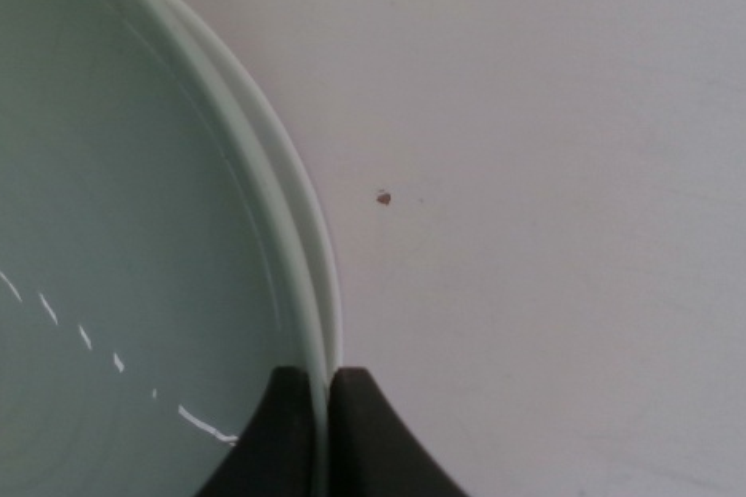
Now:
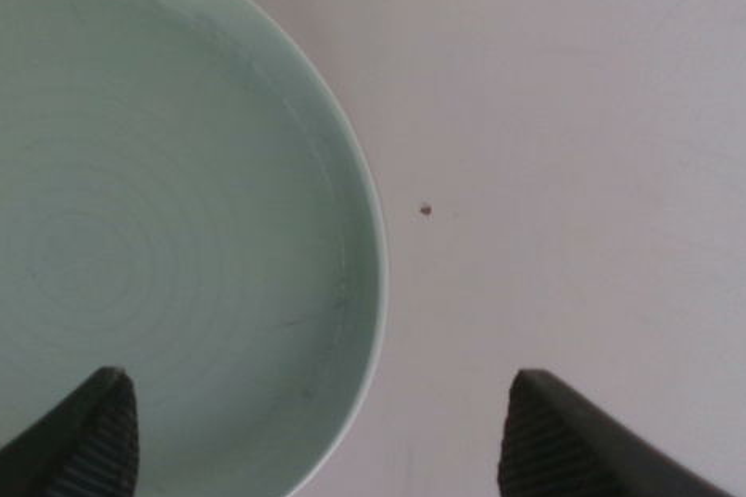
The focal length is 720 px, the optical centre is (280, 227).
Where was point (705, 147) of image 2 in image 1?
[731, 75]
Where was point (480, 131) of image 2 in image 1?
[440, 90]
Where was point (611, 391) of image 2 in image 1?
[646, 399]
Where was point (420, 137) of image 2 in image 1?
[365, 108]
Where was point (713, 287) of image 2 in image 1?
out of view
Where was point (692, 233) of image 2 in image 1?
[727, 188]
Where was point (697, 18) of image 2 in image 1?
out of view
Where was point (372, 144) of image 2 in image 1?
[307, 123]
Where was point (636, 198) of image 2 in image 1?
[649, 152]
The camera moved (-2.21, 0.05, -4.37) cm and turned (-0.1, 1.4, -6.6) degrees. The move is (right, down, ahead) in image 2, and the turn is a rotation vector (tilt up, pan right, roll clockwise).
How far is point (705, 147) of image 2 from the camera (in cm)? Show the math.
In image 1: (731, 75)
Lens distortion: small
With the camera's turn undone = (731, 75) rotated by (0.1, -1.4, 6.6) degrees = (721, 127)
Parallax in y = 127 - 147 = -20 px
Pixels from centre = 127 - 227 = -100 px
Depth = (focal length * move down - pixels from centre * move ahead) / parallax = (720 * 0.05 - (-100) * (-4.37)) / (-20) = (36 - 437) / (-20) = -401 / (-20) = 20.1 cm
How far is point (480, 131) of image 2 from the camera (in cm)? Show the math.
In image 1: (440, 90)
Lens distortion: small
With the camera's turn undone = (440, 90) rotated by (0.1, -1.4, 6.6) degrees = (436, 108)
Parallax in x = 436 - 480 = -44 px
Pixels from centre = 436 - 280 = 156 px
Depth = (focal length * move right - pixels from centre * move ahead) / parallax = (720 * (-2.21) - 156 * (-4.37)) / (-44) = (-1591.2 - (-681.72)) / (-44) = -909.48 / (-44) = 20.7 cm
